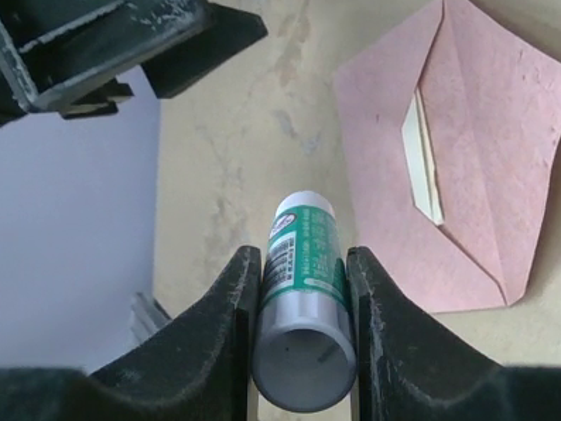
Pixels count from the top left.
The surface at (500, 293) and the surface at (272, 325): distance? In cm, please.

Approx. 21.4 centimeters

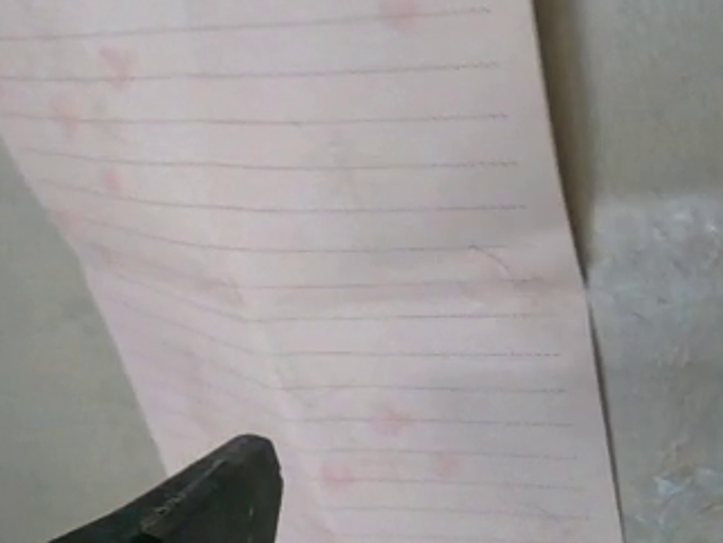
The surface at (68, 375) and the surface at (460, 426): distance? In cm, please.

Approx. 12.9 centimeters

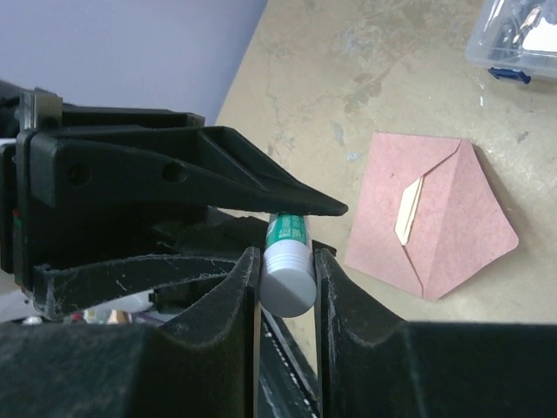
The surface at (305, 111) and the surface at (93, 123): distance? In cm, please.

Approx. 41.8 centimeters

